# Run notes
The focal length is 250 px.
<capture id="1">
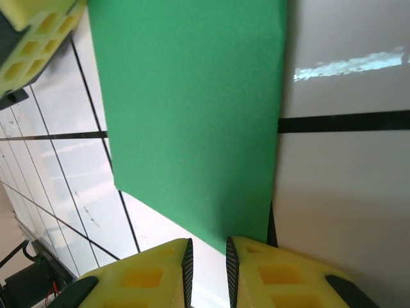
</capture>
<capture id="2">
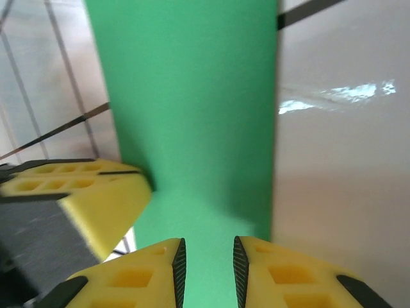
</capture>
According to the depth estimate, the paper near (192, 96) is 10.2 centimeters from the camera.
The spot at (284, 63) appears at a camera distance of 7.6 centimeters.
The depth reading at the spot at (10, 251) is 10.4 centimeters.
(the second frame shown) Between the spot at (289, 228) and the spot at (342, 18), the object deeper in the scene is the spot at (289, 228).
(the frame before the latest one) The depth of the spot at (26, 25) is 7.7 centimeters.
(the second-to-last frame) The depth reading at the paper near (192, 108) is 8.6 centimeters.
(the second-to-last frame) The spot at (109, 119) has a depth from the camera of 12.8 centimeters.
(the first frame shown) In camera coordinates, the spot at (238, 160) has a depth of 8.0 centimeters.
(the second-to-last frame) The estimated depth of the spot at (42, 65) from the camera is 11.4 centimeters.
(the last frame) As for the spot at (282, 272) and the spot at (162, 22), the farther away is the spot at (162, 22).
